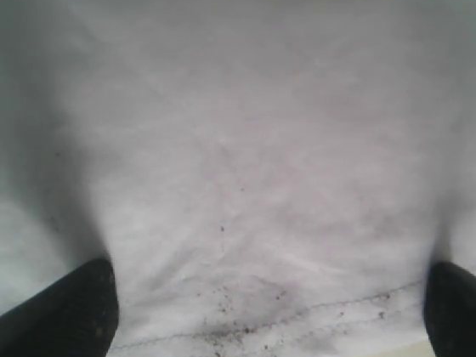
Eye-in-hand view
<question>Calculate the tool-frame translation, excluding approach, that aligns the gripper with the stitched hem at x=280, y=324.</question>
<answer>right by 0.1 in; down by 0.4 in</answer>
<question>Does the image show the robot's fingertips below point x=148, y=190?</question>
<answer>yes</answer>
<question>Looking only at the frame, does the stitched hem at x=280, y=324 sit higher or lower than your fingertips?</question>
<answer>lower</answer>
